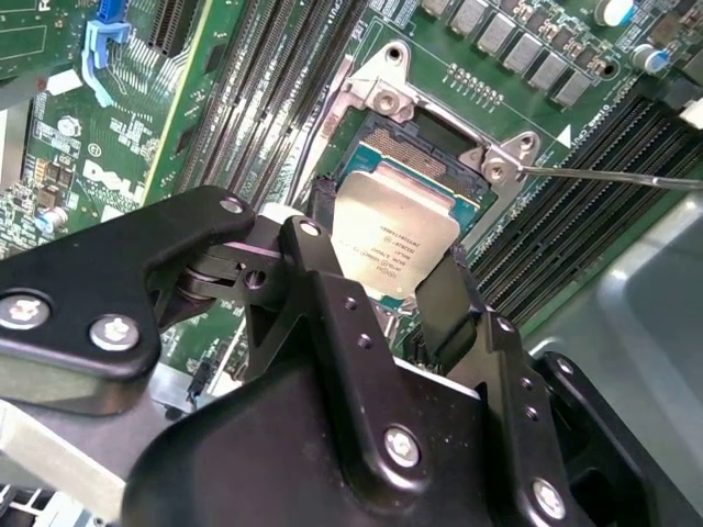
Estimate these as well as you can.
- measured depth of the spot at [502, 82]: 14.3 cm
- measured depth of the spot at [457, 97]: 14.7 cm
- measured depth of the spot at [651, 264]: 16.7 cm
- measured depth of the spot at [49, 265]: 6.6 cm
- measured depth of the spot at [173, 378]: 23.8 cm
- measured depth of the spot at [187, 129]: 14.4 cm
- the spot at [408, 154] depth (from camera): 15.6 cm
